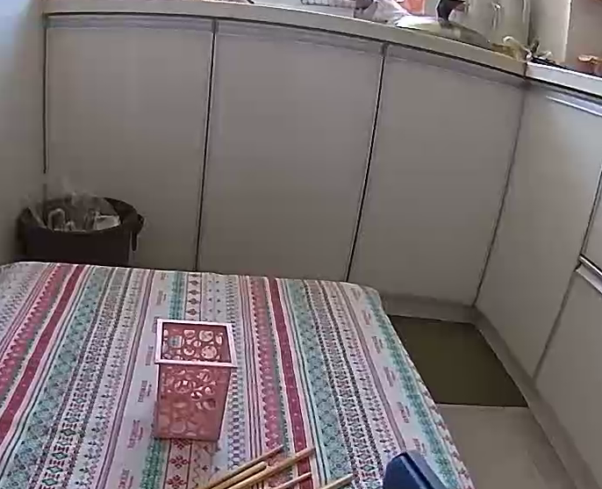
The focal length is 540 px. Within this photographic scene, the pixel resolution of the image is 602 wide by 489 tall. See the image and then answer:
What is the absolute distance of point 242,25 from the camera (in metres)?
1.194

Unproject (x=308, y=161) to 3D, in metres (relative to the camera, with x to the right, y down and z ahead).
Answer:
(0.023, -0.203, 1.337)

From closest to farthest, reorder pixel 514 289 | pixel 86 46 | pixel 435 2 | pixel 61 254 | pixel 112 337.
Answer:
pixel 112 337
pixel 61 254
pixel 86 46
pixel 514 289
pixel 435 2

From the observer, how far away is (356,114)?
1.308m

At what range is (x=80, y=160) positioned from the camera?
1.254m

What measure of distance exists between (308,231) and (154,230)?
396mm

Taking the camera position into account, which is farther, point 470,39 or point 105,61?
point 470,39

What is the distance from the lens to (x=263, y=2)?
5.443 feet

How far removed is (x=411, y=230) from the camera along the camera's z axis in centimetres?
144.3

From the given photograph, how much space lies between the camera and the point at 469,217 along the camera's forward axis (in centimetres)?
144.6

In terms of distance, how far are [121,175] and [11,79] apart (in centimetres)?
38.7

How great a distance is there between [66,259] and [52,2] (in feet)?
2.029

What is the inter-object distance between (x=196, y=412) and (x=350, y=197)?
0.945 meters

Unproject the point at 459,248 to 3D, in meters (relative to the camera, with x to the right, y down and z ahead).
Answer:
(0.447, 0.003, 1.480)

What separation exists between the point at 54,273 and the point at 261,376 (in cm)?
37.8

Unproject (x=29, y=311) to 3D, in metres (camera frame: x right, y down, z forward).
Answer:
(-0.370, 0.088, 0.672)

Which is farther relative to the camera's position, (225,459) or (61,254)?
(61,254)

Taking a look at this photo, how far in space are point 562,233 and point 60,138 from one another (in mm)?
1216

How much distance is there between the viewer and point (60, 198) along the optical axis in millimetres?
1202

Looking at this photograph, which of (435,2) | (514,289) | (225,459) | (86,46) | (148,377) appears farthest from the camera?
(435,2)

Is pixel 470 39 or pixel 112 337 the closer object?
pixel 112 337

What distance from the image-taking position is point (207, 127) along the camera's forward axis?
50.10 inches

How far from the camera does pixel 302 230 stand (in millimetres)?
1402
